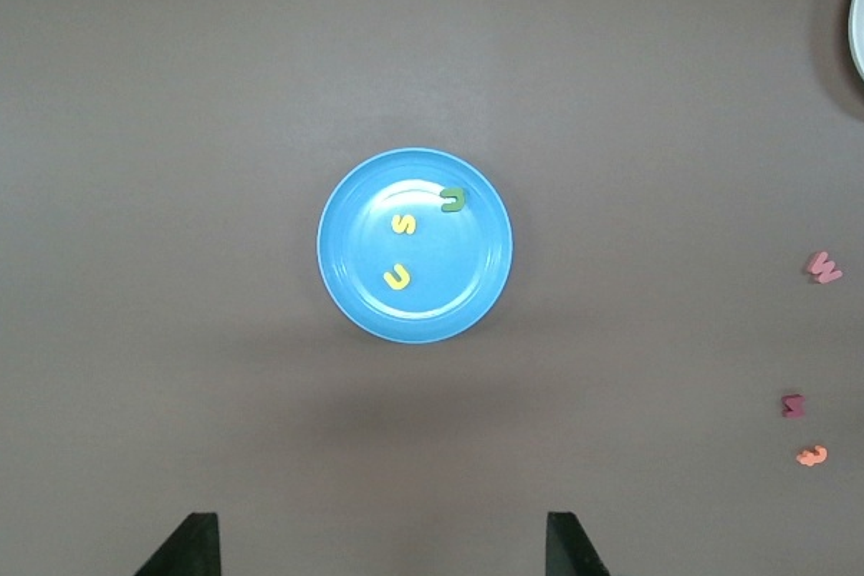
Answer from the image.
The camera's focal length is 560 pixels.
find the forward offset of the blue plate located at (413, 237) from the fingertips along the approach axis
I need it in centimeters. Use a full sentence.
Moving straight along its axis, the tool tip reaches the level of the blue plate located at (413, 237) after 42.7 centimeters.
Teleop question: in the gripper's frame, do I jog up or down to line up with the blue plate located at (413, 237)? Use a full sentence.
For pointing at the blue plate located at (413, 237), the required vertical shift in the gripper's own frame is up.
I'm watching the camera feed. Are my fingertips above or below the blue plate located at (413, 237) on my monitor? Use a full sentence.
In the photo, the fingertips are below the blue plate located at (413, 237).
